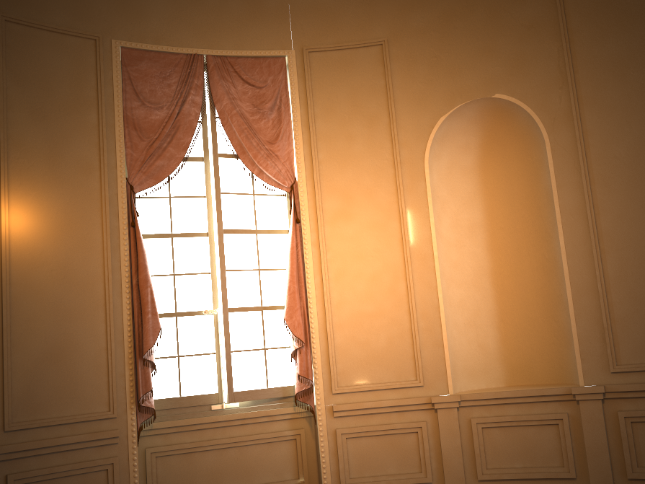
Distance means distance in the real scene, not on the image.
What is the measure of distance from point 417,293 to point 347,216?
0.83 metres

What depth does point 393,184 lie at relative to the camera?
5101mm

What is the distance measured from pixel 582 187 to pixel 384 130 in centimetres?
159

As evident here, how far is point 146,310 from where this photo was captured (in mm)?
4509

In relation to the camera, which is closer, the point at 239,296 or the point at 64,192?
the point at 64,192

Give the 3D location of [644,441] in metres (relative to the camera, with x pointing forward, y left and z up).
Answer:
(4.18, -2.16, -1.33)

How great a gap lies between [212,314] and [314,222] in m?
1.08

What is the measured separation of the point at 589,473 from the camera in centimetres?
429

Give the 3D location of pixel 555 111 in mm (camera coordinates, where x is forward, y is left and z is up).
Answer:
(4746, -1733, 970)

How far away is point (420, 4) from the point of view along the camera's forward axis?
5289 mm

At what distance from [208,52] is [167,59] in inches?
13.0

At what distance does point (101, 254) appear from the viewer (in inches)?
181

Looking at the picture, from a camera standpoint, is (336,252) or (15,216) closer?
(15,216)

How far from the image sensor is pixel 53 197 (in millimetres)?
4504

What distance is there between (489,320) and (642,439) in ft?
4.68

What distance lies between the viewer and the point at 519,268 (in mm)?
5146

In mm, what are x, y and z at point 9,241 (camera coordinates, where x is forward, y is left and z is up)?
(4276, 2059, 3)

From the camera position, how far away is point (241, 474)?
4838 mm

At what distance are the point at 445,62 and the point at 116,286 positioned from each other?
10.1 ft

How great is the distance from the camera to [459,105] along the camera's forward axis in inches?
200

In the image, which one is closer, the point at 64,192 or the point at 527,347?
the point at 64,192
